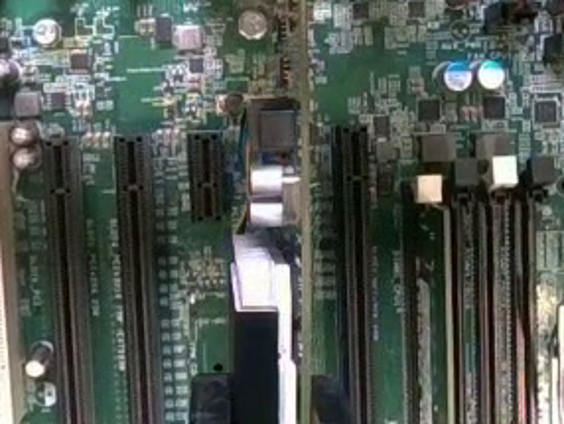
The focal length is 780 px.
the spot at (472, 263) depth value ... 22.9 cm
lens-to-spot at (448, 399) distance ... 23.4 cm
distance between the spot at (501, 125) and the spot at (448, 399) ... 8.0 cm
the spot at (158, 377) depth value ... 22.5 cm
